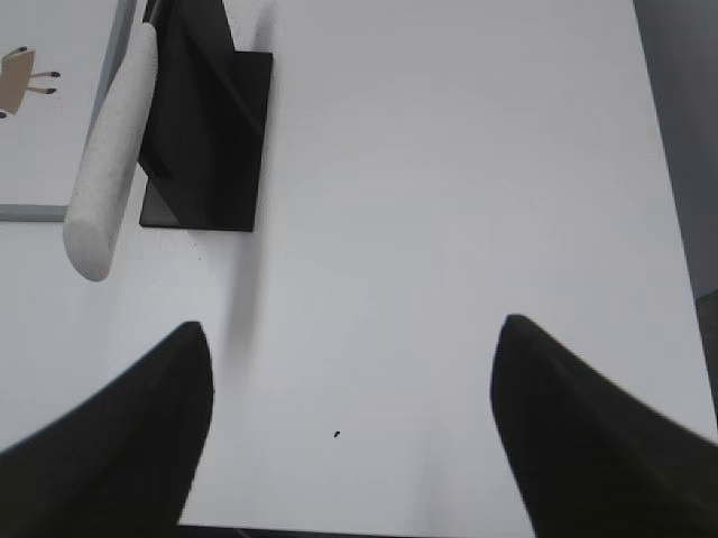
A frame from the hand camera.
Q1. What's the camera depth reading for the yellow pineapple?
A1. I don't see a yellow pineapple.

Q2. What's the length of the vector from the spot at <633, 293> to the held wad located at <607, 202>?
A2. I can't see the held wad here.

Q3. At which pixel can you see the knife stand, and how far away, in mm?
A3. <208, 124>, 373 mm

